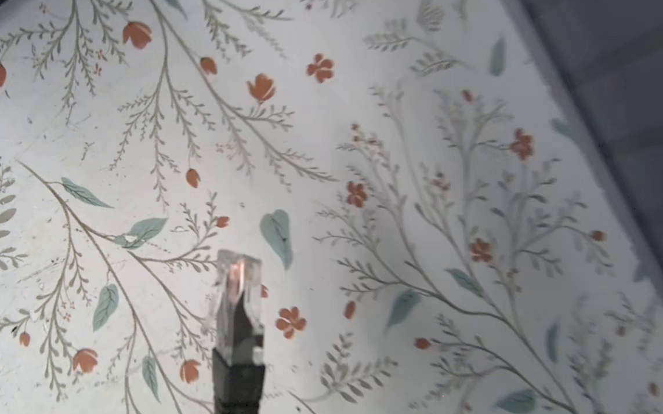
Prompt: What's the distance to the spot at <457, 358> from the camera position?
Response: About 25.9cm.

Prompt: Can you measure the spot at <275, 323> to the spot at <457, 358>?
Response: About 11.8cm.

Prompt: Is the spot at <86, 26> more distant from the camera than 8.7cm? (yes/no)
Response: Yes.

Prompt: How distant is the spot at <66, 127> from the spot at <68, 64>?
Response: About 3.2cm.

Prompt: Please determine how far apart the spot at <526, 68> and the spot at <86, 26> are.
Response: About 28.5cm.

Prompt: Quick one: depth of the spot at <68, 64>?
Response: About 18.6cm.

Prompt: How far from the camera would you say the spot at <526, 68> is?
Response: About 31.5cm.

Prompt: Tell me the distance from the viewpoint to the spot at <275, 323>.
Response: About 21.3cm.

